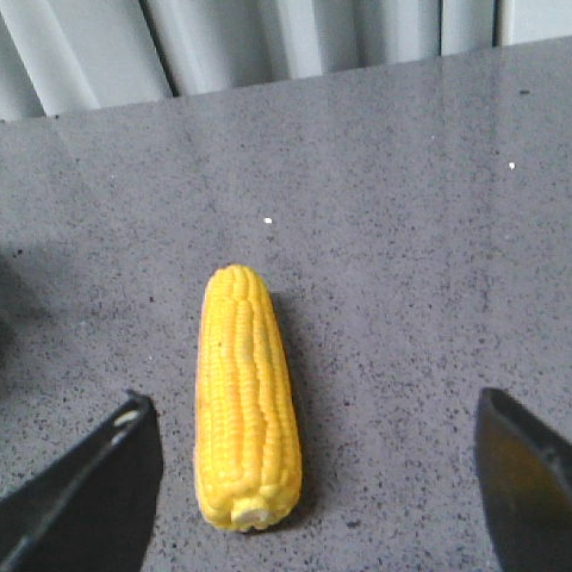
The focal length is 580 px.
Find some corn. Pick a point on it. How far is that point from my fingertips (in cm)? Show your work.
Where the fingertips would meet: at (316, 432), depth ≈ 11.7 cm
Corn: at (246, 447), depth ≈ 25.7 cm
Forward = object depth − fingertip depth = 25.7 − 11.7 = 14.0 cm
Right of the fingertips ≈ -3.0 cm
Down from the fingertips ≈ 4.5 cm
Straight-line distance = √(forward² + right² + down²) = √(14.0² + (-3.0)² + 4.5²) = 15.0 cm
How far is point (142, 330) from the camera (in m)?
0.391
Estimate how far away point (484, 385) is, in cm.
31.7
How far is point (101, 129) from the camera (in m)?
0.628
